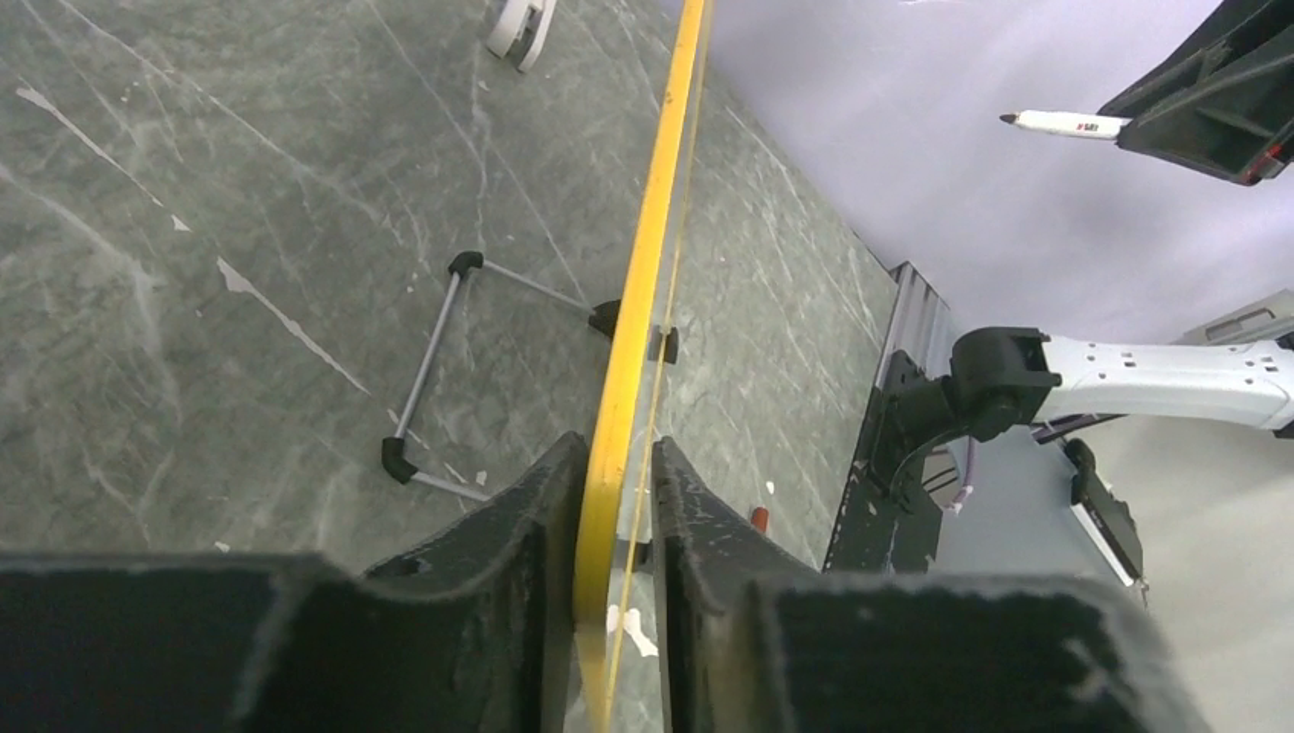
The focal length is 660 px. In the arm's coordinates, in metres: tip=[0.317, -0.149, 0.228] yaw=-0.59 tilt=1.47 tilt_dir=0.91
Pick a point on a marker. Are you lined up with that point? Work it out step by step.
Marker: pixel (1058, 122)
Where the gripper would land if lowered vertically: (349, 613)
Offset right in the picture ≈ 0.179 m
Offset up in the picture ≈ 0.182 m
Picture right, in the arm's axes = (cos(yaw), sin(yaw)) = (cos(-0.59), sin(-0.59)) = (0.831, -0.556)
Picture up, in the arm's axes = (-sin(yaw), cos(yaw)) = (0.556, 0.831)
Move = offset right × picture right + offset up × picture up = 0.179 × (0.831, -0.556) + 0.182 × (0.556, 0.831) = (0.250, 0.052) m
Target = tip + move = (0.317, -0.149) + (0.250, 0.052) = (0.567, -0.097) m
Length of the move = √(0.250² + 0.052²) = 0.255 m
Lined up (within 0.02 m)? 0.255 ≥ 0.02, so no
